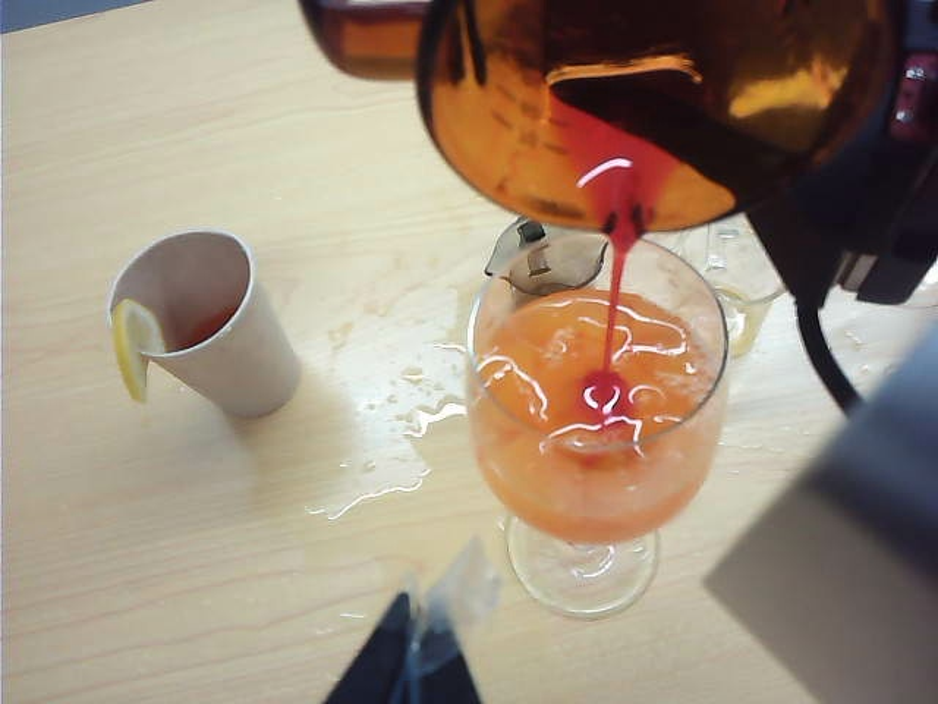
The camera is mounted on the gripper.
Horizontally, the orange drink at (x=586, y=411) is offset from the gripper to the right.
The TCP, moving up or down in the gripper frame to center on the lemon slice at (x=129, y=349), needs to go 6 cm down.
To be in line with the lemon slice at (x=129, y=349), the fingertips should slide 15 cm left.
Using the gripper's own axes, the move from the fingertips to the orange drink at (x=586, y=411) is 4 cm right, 3 cm down and 9 cm forward.
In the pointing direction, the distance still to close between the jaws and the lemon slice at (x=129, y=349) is 19 cm.
